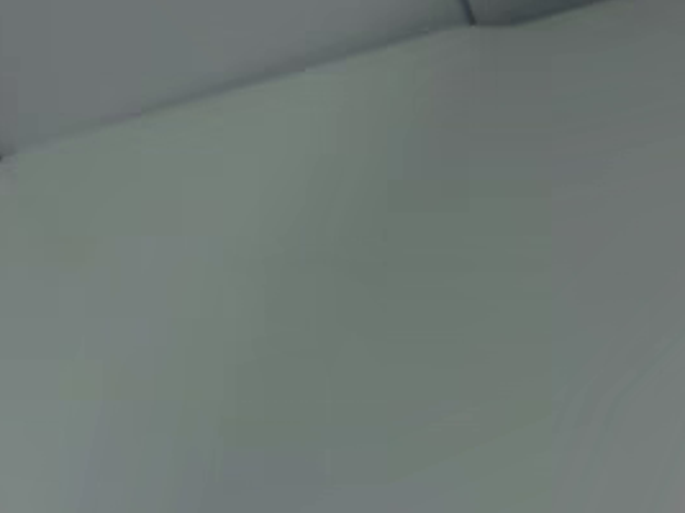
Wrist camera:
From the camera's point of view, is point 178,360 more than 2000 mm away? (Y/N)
N.
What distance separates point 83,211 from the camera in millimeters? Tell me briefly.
Roughly 1002 mm.
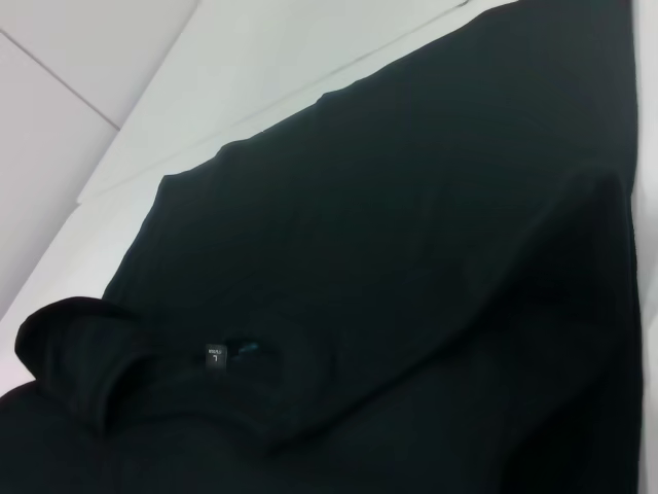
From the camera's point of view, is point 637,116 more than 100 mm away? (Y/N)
Y.
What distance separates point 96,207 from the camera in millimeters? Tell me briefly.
Roughly 889 mm.
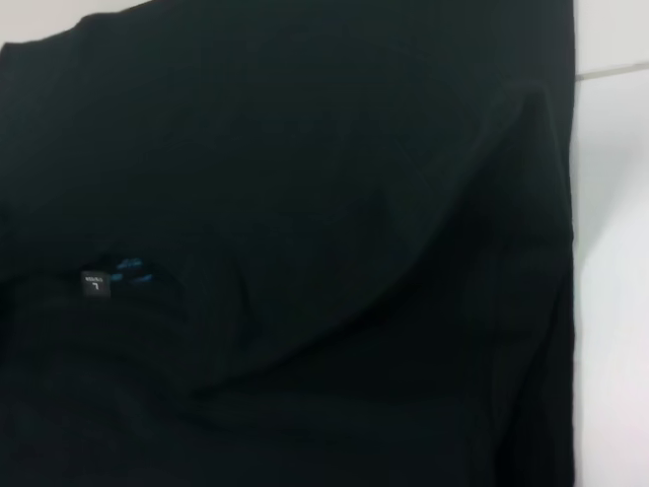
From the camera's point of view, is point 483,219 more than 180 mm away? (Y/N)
Y.
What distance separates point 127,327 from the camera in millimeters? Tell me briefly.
Roughly 340 mm.
